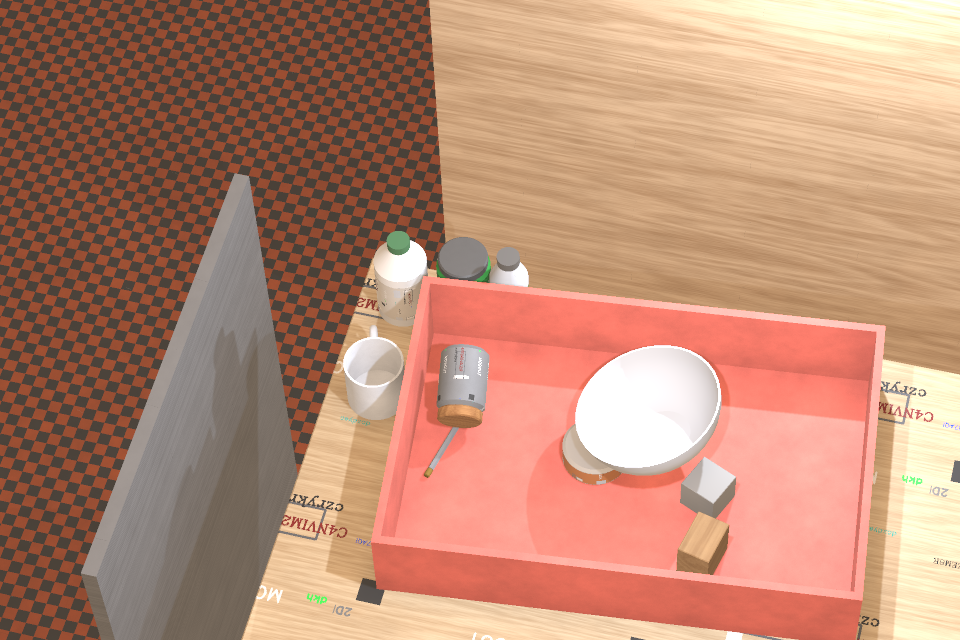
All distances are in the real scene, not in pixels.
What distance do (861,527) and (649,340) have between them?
418 mm

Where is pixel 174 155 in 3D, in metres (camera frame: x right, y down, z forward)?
(-0.539, -0.290, 4.909)

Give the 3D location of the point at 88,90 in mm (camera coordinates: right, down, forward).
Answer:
(-703, -412, 4997)

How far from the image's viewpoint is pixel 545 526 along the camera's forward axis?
11.637 ft

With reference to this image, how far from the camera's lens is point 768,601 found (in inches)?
133.09

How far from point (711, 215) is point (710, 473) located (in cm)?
68.9

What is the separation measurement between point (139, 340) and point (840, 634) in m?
1.67

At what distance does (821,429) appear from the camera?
3615 millimetres

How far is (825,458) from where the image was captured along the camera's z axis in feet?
11.78

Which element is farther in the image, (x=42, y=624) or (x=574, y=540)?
(x=42, y=624)

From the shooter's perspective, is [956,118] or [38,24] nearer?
[956,118]

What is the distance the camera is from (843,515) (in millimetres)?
3543

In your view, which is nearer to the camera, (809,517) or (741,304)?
(809,517)

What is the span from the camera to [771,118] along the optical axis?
3894 mm

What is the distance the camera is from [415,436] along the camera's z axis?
3.63 metres

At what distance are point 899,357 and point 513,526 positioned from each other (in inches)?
38.69

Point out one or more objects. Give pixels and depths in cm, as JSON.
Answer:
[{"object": "block", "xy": [703, 545], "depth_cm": 345.4}, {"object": "bottle", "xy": [399, 278], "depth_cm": 363.8}]

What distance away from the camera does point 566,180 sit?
413.9 centimetres
